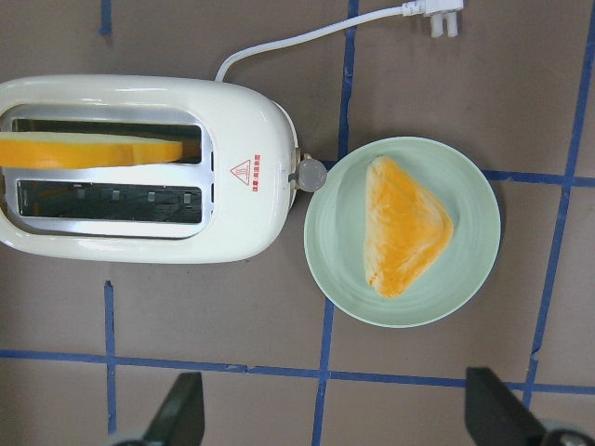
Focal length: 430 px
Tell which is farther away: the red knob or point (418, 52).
red knob not found
How far is it from the small grey knob at (311, 173) over to point (87, 409) (inches)?
16.1
